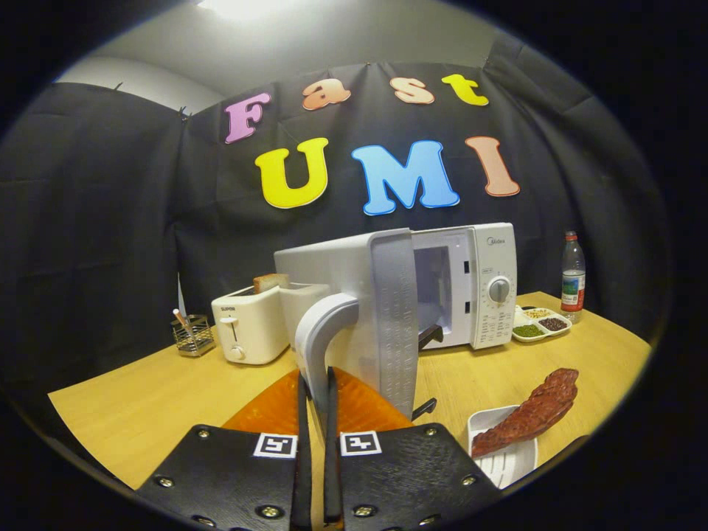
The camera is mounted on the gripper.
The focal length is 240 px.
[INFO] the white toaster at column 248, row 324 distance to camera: 40.5 centimeters
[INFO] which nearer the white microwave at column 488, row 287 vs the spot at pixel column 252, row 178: the white microwave at column 488, row 287
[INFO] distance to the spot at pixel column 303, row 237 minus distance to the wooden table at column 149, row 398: 60.9 centimeters
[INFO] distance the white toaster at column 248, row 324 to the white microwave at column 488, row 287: 42.1 centimeters
